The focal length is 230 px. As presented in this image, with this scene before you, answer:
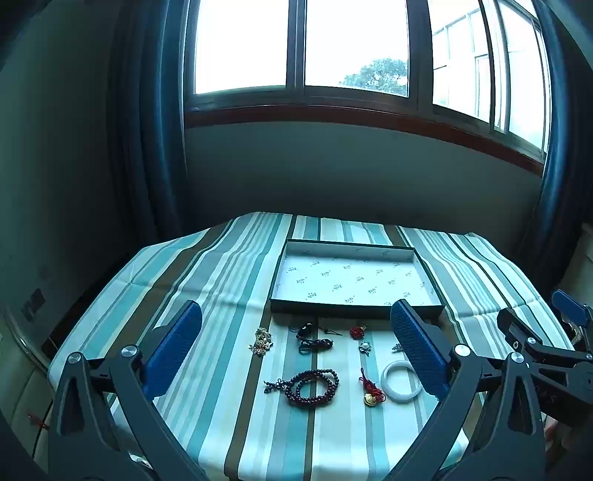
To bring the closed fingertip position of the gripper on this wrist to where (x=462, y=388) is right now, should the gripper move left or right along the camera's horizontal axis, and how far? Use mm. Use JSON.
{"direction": "right", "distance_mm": 53}

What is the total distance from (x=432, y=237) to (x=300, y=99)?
0.76 meters

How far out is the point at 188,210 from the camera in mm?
961

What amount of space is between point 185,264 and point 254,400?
36.7 cm

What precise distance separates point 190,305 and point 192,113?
103.4cm

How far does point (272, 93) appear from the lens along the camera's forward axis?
33.51 inches

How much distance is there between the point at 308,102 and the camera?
32.44 inches

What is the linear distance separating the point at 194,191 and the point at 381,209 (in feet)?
2.90

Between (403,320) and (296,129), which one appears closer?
(403,320)

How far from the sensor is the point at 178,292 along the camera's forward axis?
0.42 m

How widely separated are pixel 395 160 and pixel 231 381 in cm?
93.8

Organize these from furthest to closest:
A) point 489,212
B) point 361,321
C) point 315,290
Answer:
point 489,212, point 315,290, point 361,321

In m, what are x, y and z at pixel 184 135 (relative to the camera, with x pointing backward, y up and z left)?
(-0.827, 0.446, 0.483)

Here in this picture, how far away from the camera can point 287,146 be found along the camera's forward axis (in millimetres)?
881

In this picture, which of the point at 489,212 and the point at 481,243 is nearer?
the point at 481,243

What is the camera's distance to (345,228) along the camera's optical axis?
693 millimetres

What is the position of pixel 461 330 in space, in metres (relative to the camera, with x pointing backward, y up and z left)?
(-0.328, -0.177, -0.321)

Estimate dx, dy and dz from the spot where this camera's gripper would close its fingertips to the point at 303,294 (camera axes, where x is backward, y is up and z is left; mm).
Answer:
(-304, -73, -15)

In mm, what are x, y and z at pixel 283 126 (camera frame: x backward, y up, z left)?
(-842, 457, 51)

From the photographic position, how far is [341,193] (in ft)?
3.12

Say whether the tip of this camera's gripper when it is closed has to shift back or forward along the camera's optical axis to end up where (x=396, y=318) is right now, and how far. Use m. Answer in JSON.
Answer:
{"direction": "back", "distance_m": 0.026}

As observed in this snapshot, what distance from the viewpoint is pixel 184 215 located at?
0.94 m

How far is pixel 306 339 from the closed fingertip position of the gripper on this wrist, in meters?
0.23

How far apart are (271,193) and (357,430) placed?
3.009 feet

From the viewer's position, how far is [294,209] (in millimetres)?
1008

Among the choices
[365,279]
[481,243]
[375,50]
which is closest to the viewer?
[365,279]

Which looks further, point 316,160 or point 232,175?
point 232,175
